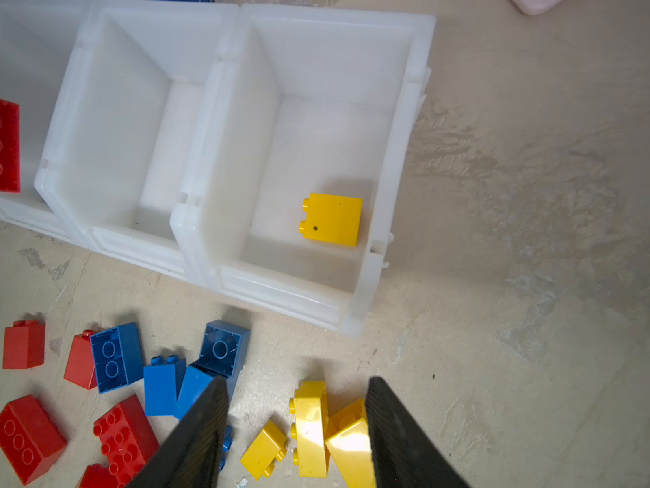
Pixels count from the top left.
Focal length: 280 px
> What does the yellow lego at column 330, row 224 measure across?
37 millimetres.
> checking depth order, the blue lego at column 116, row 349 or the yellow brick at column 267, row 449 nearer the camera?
The yellow brick.
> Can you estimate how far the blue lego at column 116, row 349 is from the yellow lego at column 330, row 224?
216 millimetres.
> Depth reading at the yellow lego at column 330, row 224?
196 millimetres.
